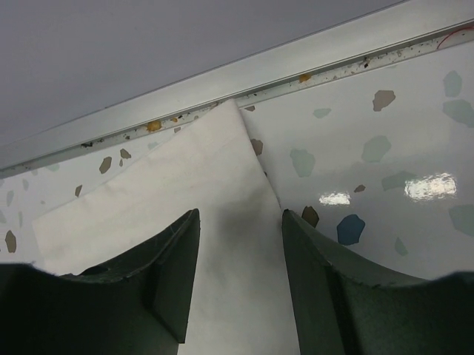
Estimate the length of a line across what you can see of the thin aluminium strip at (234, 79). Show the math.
Physical size ≈ 1.8 cm
Endpoints: (229, 64), (239, 94)
Size in the image = √((239 - 229)² + (94 - 64)²) = 32 px
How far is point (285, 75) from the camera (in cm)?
15.6
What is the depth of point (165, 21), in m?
0.15
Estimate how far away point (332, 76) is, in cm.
15.3
